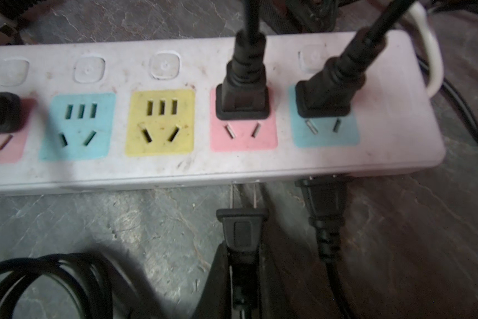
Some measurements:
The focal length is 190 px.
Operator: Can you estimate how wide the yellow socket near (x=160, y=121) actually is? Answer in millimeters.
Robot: 34 mm
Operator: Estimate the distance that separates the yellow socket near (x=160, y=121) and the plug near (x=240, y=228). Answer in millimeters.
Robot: 64 mm
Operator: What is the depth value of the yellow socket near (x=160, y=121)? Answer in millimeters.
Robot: 96 mm
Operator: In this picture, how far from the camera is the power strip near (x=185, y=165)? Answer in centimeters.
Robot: 9 cm
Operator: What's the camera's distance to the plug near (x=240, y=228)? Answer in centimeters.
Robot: 8 cm
